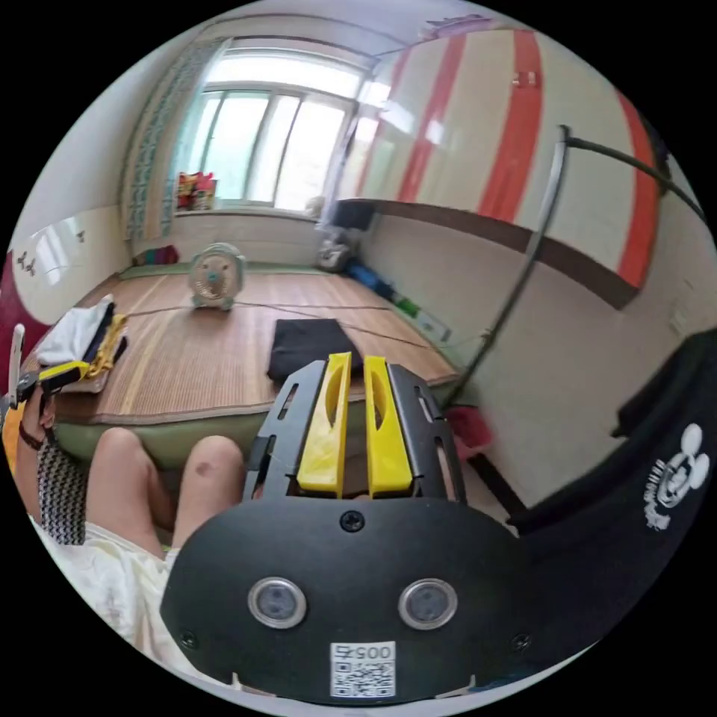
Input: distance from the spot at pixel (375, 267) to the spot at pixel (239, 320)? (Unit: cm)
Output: I get 157.6cm.
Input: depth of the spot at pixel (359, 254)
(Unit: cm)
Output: That's 232.0cm.
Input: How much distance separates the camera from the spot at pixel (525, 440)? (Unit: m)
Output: 0.978m.
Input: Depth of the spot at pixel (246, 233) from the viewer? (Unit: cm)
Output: 175.9cm.
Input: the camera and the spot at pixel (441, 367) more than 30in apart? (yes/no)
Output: yes
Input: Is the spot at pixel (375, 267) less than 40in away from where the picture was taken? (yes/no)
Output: no
